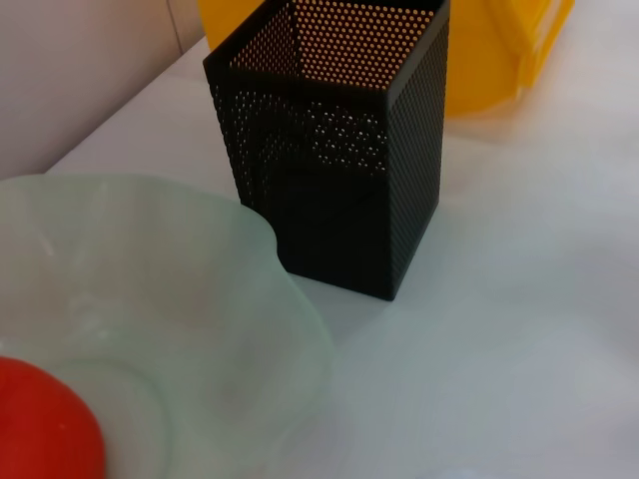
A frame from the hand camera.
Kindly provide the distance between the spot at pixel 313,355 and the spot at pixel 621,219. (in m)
0.177
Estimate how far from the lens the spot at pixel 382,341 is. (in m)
0.257
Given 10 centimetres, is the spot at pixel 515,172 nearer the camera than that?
No
